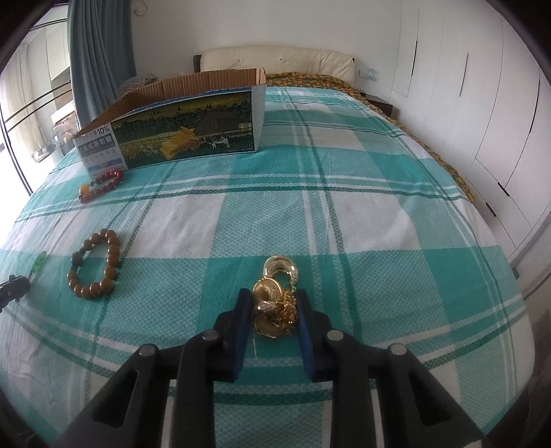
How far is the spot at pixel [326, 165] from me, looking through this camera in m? 0.230
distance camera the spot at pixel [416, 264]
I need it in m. 0.141
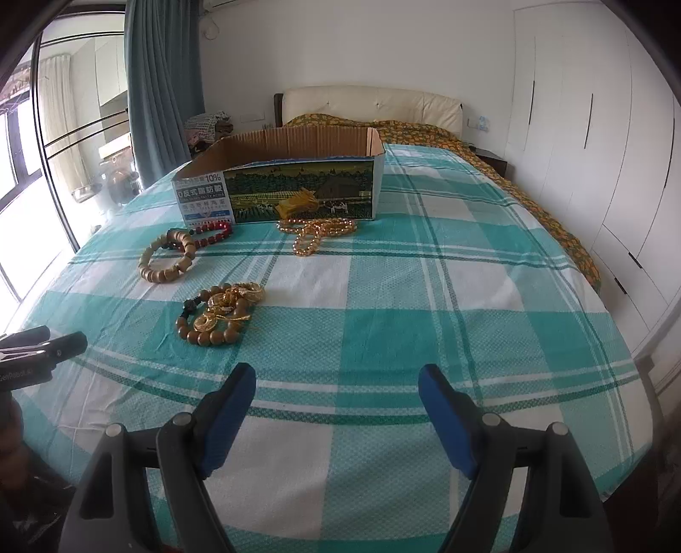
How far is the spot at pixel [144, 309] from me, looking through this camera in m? 0.219
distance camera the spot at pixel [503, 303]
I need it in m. 0.213
